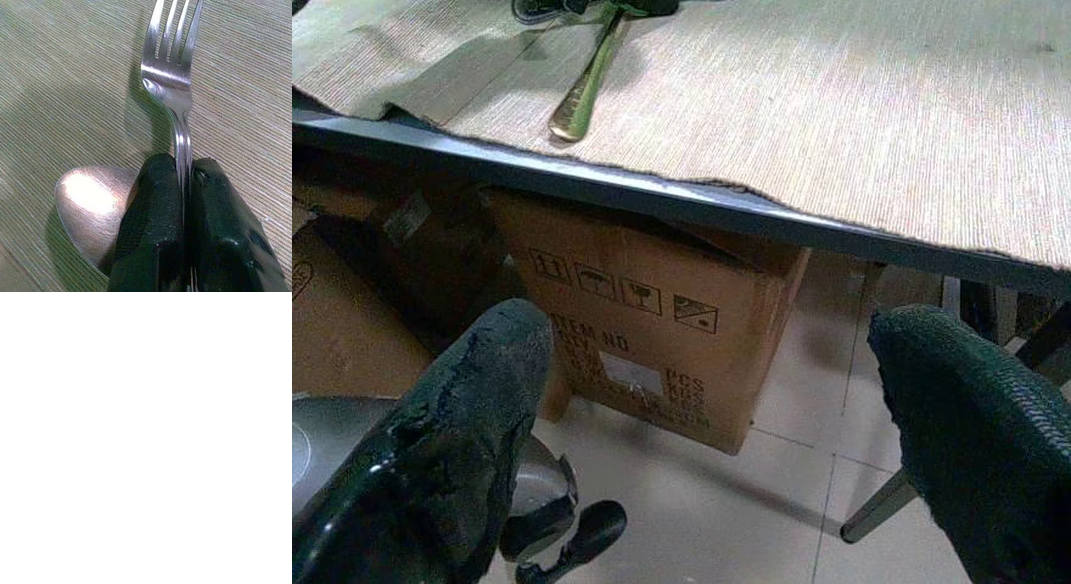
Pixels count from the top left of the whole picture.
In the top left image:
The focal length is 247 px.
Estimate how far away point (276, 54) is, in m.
0.127
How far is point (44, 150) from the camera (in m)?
0.128
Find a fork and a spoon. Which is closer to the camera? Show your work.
Fork: at (172, 73), depth ≈ 12.0 cm
Spoon: at (90, 210), depth ≈ 9.4 cm
Depths: 9.4 < 12.0
Closer: spoon
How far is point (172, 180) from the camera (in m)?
0.077
